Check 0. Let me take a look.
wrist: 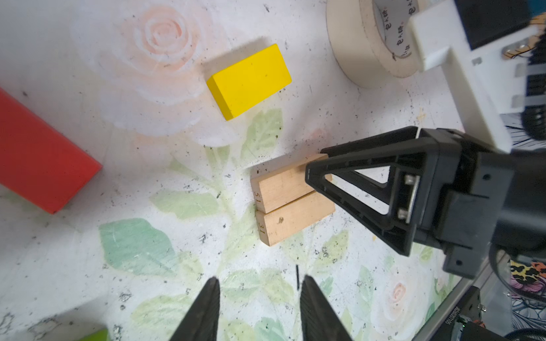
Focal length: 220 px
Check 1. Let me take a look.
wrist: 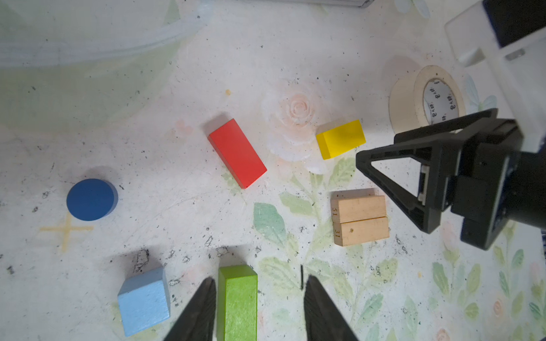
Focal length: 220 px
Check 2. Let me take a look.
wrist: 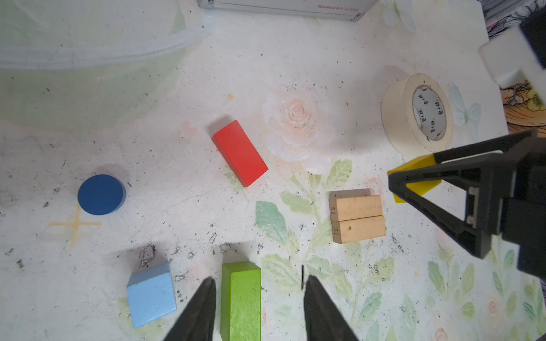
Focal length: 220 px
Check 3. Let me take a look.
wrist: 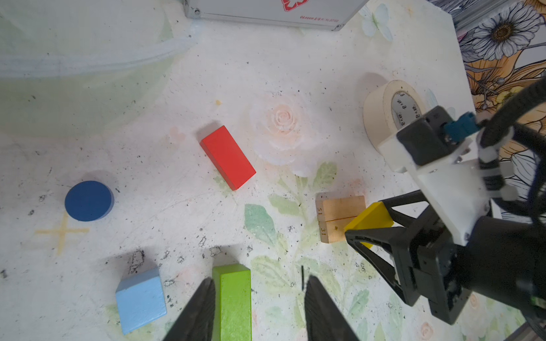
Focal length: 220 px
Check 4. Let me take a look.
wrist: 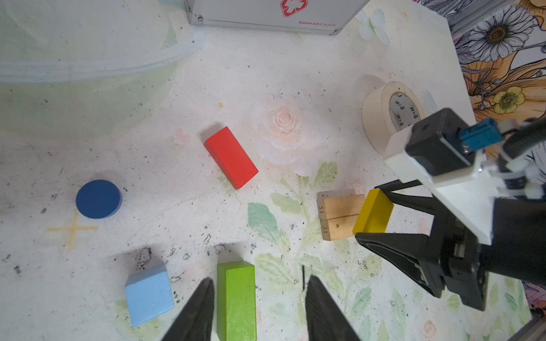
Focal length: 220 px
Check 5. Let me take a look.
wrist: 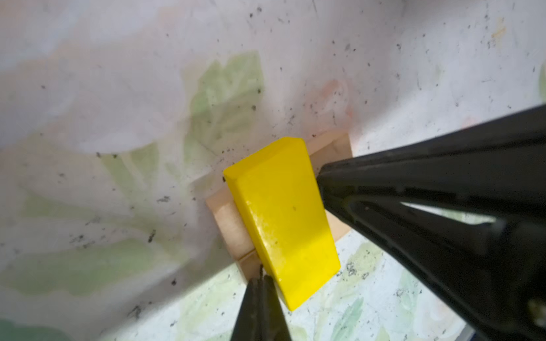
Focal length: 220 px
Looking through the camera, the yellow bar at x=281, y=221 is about 83 mm away.
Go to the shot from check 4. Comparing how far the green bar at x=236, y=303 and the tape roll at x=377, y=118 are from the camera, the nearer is the green bar.
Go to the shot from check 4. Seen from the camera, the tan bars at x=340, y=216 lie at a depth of 296 mm.
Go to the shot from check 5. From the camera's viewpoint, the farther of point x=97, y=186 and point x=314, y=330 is point x=314, y=330.
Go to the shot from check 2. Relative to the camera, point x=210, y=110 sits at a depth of 232 mm.
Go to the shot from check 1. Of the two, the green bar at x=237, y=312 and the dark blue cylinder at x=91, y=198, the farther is the green bar.
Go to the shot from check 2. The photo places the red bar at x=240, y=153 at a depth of 225 mm.
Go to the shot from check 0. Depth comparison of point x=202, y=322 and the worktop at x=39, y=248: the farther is the worktop at x=39, y=248.
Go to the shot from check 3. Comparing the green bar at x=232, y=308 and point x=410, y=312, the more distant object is point x=410, y=312.
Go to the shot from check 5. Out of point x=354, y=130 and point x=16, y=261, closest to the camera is point x=16, y=261.
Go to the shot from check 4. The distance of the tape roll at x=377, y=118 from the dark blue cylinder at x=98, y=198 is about 364 mm.
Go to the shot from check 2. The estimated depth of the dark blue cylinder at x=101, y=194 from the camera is 169 mm.
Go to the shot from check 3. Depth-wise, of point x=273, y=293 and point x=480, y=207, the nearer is point x=480, y=207.
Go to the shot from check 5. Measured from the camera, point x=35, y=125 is 66 mm away.
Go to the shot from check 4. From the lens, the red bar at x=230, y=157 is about 238 mm away.
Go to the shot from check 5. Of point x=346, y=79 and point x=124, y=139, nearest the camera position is point x=124, y=139.
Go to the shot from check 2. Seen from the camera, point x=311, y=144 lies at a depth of 286 mm.
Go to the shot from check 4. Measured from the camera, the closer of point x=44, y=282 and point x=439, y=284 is point x=44, y=282.
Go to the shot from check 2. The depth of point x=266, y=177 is 252 mm.
